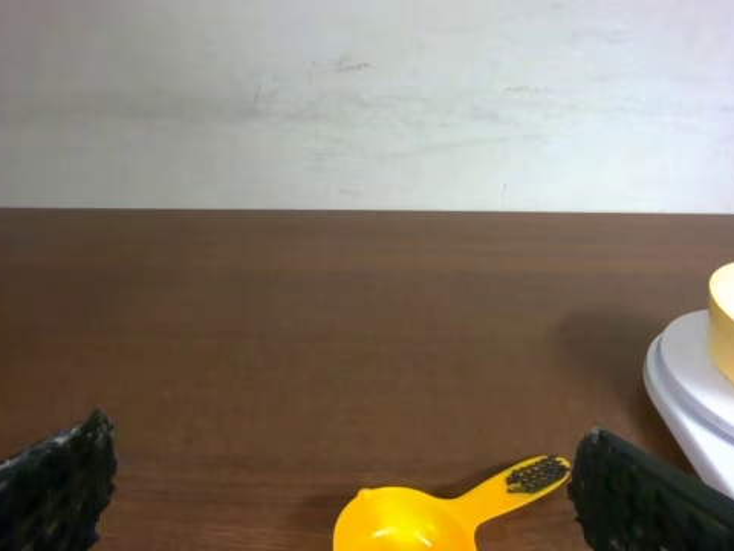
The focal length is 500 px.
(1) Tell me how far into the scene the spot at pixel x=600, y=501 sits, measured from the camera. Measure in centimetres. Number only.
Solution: 9.3
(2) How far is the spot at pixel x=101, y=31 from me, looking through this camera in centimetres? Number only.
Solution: 52.8
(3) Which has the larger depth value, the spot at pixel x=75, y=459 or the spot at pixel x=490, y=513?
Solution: spot at pixel x=490, y=513
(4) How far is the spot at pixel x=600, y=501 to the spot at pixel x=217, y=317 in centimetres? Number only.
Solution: 37.5
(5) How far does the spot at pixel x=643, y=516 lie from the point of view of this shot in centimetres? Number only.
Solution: 7.9
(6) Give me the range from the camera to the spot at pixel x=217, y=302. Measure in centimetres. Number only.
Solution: 44.7
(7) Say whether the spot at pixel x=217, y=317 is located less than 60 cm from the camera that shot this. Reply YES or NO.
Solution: YES
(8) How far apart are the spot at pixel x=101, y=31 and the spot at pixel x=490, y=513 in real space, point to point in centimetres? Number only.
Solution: 59.1
